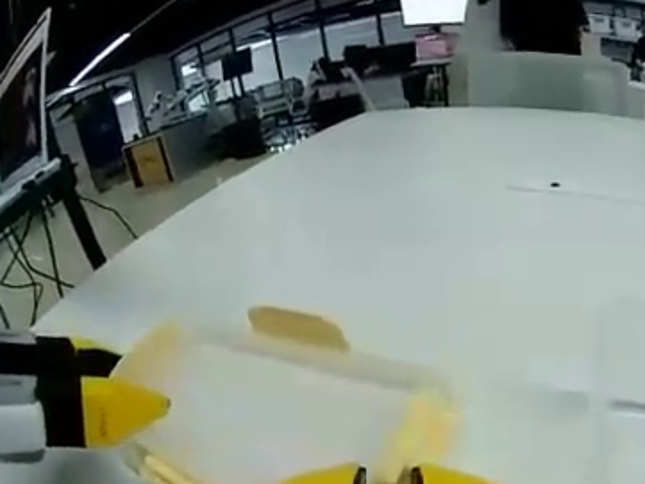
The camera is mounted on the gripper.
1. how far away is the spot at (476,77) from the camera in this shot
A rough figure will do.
around 0.86 m
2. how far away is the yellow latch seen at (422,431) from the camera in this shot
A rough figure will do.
around 0.14 m
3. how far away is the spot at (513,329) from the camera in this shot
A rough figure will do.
around 0.18 m
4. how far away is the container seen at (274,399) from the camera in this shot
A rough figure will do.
around 0.18 m
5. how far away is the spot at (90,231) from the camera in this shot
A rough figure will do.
around 0.64 m
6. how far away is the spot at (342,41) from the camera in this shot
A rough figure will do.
around 4.20 m
